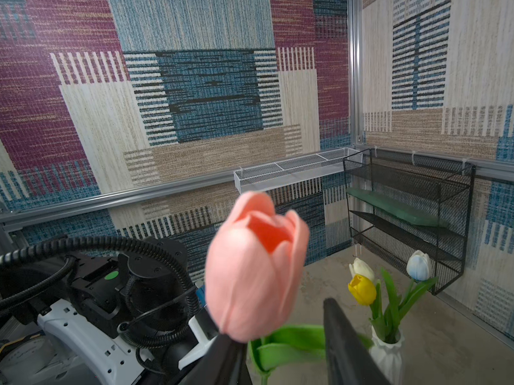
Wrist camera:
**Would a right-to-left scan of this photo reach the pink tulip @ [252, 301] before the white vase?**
no

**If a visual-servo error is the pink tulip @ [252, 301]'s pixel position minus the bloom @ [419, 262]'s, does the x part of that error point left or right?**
left

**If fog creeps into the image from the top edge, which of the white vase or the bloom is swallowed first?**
the bloom

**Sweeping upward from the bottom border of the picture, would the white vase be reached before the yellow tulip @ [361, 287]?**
yes

